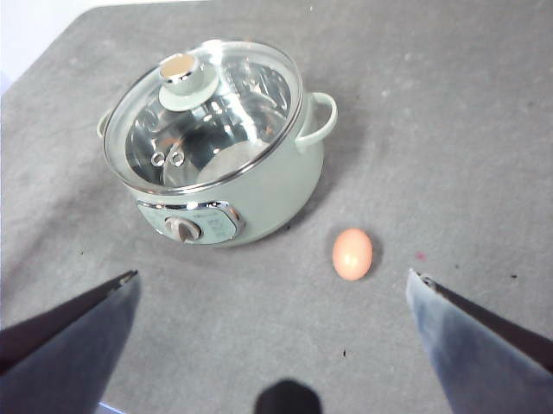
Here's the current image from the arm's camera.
L/R offset from the gripper to the pot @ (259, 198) ... Left 2.4 cm.
forward gap from the jaw tips along the gripper's pointing direction to the pot ... 27.1 cm.
